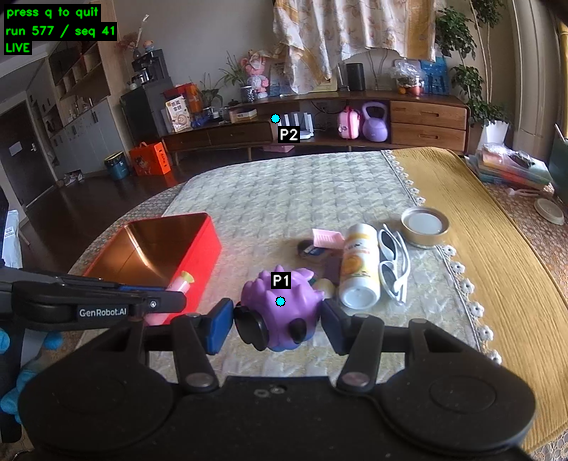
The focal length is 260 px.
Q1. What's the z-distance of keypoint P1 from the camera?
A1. 131 millimetres

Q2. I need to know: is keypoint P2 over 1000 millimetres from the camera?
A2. yes

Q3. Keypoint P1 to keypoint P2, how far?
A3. 1925 millimetres

